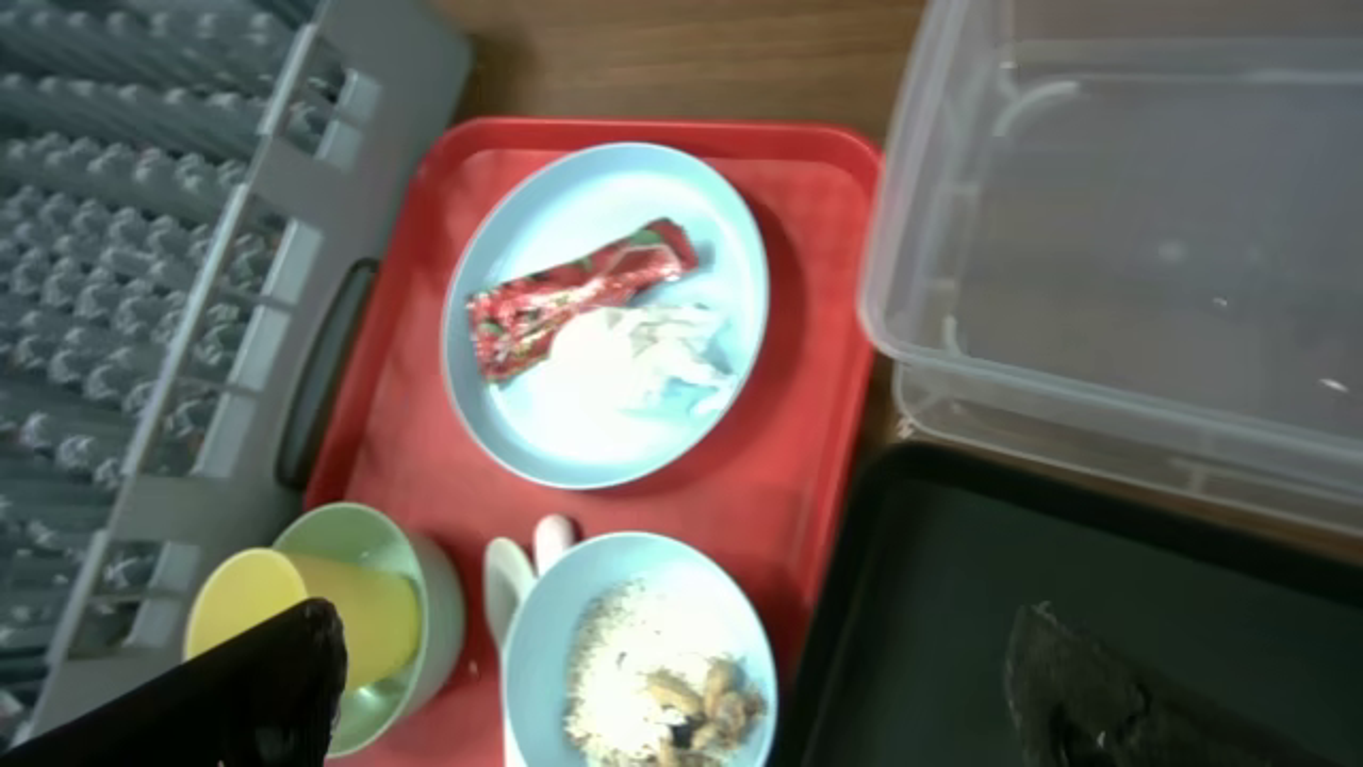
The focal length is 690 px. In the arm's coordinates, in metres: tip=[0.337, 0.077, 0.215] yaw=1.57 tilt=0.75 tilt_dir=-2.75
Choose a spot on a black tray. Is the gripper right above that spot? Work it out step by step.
Black tray: at (972, 540)
Going straight down, the gripper lands at: (842, 590)
Gap right in the picture ≈ 0.052 m
Gap up in the picture ≈ 0.020 m
Picture right, in the arm's axes = (cos(yaw), sin(yaw)) = (cos(1.57), sin(1.57)) = (0.001, 1.000)
Picture up, in the arm's axes = (-sin(yaw), cos(yaw)) = (-1.000, 0.001)
Move = gap right × picture right + gap up × picture up = 0.052 × (0.001, 1.000) + 0.020 × (-1.000, 0.001) = (-0.020, 0.052) m
Goal = tip + move = (0.337, 0.077) + (-0.020, 0.052) = (0.317, 0.129) m
Distance to move = √((-0.020)² + 0.052²) = 0.056 m
Lined up (within 0.02 m)? 0.056 ≥ 0.02, so no
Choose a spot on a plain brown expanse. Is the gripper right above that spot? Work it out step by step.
Plain brown expanse: at (740, 60)
Going straight down, the gripper lands at: (842, 590)
Gap right in the picture ≈ -0.042 m
Gap up in the picture ≈ 0.276 m
Picture right, in the arm's axes = (cos(yaw), sin(yaw)) = (cos(1.57), sin(1.57)) = (0.001, 1.000)
Picture up, in the arm's axes = (-sin(yaw), cos(yaw)) = (-1.000, 0.001)
Move = gap right × picture right + gap up × picture up = -0.042 × (0.001, 1.000) + 0.276 × (-1.000, 0.001) = (-0.276, -0.042) m
Goal = tip + move = (0.337, 0.077) + (-0.276, -0.042) = (0.061, 0.035) m
Distance to move = √((-0.276)² + (-0.042)²) = 0.279 m
Lined up (within 0.02 m)? 0.279 ≥ 0.02, so no
